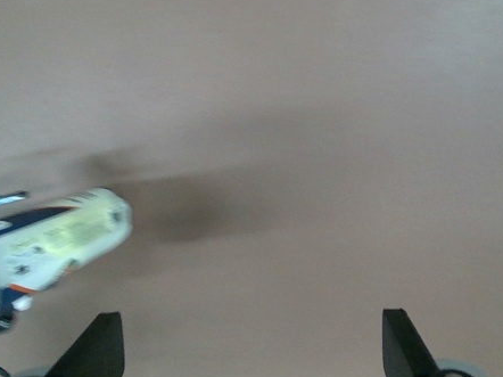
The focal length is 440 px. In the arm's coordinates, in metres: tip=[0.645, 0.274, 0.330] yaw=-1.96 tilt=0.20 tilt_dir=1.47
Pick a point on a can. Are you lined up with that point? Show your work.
Can: at (0, 272)
Where the gripper would land: (327, 159)
Offset right in the picture: about -0.216 m
Offset up in the picture: about -0.046 m
Picture right, in the arm's axes = (cos(yaw), sin(yaw)) = (cos(-1.96), sin(-1.96)) = (-0.379, -0.925)
Picture up, in the arm's axes = (-sin(yaw), cos(yaw)) = (0.925, -0.379)
Move = offset right * picture right + offset up * picture up = -0.216 * (-0.379, -0.925) + (-0.046) * (0.925, -0.379) = (0.039, 0.217) m
Goal = tip + move = (0.645, 0.274) + (0.039, 0.217) = (0.684, 0.491) m
Distance to move = sqrt(0.039^2 + 0.217^2) = 0.220 m
Lined up (within 0.02 m)? 0.220 >= 0.02, so no
